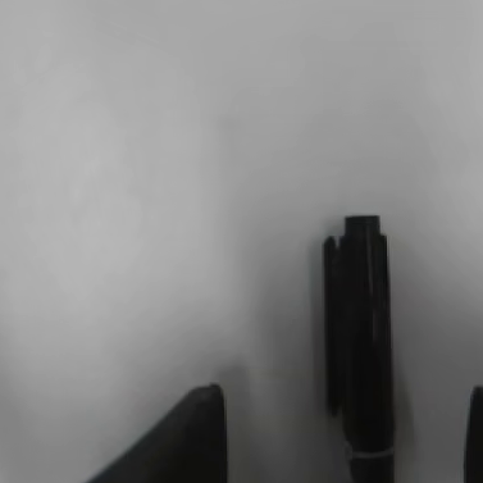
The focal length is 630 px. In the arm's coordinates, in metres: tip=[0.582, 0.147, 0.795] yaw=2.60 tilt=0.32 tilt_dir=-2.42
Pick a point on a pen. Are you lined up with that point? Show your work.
Pen: pixel (355, 261)
Spot straight below the gripper: (339, 427)
Gap right in the image ≈ 0.002 m
Gap up in the image ≈ 0.035 m
Image right, in the arm's axes = (cos(yaw), sin(yaw)) = (cos(2.60), sin(2.60)) = (-0.857, 0.516)
Image up, in the arm's axes = (-sin(yaw), cos(yaw)) = (-0.516, -0.857)
Move = gap right * image right + gap up * image up = 0.002 * (-0.857, 0.516) + 0.035 * (-0.516, -0.857) = (-0.020, -0.029) m
Goal = tip + move = (0.582, 0.147) + (-0.020, -0.029) = (0.562, 0.118) m
Length of the move = sqrt((-0.020)^2 + (-0.029)^2) = 0.035 m
Lined up (within 0.02 m)? 0.035 >= 0.02, so no
